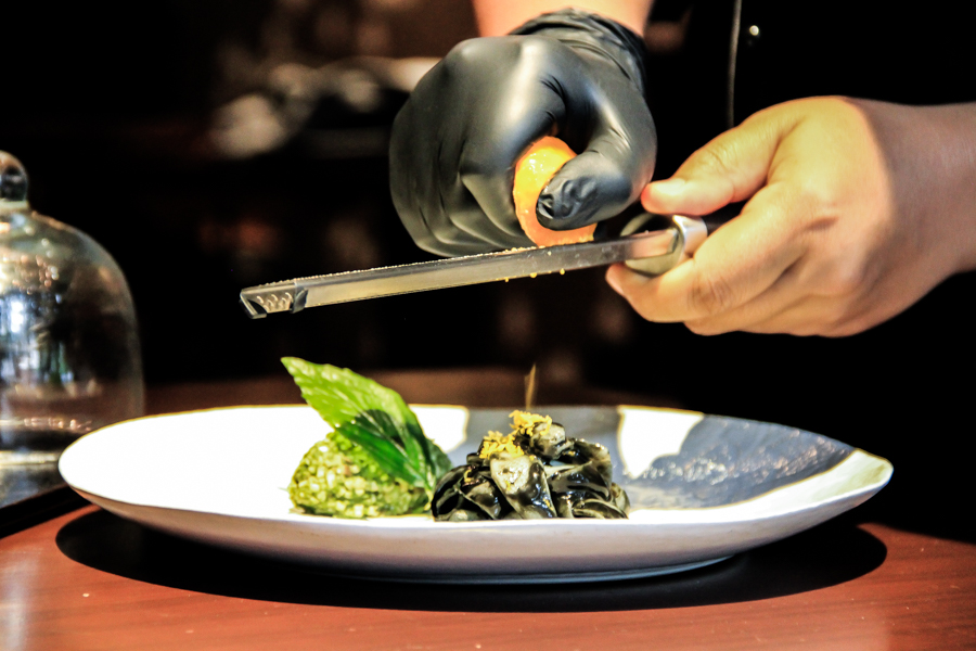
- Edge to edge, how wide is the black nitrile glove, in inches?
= 4.1
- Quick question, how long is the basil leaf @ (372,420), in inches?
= 2.9
